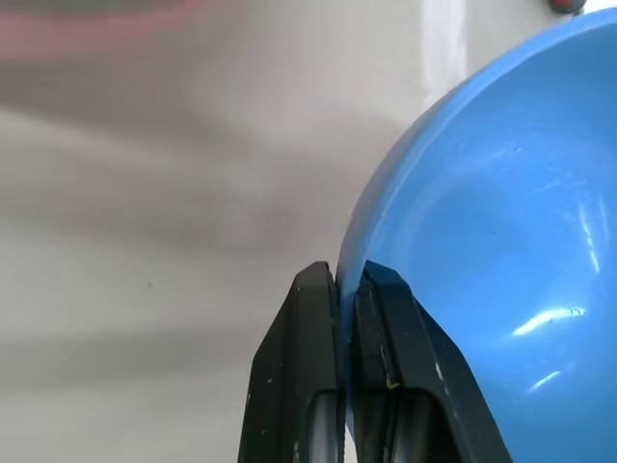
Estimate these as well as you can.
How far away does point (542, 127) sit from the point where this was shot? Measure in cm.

roughly 11.4 centimeters

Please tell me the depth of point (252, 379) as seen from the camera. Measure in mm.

roughly 63 millimeters

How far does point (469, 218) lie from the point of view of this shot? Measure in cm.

roughly 12.2 centimeters

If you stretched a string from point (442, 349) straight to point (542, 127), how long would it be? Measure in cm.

roughly 8.6 centimeters

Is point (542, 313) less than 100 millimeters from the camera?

nope

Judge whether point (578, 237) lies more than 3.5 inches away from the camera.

yep

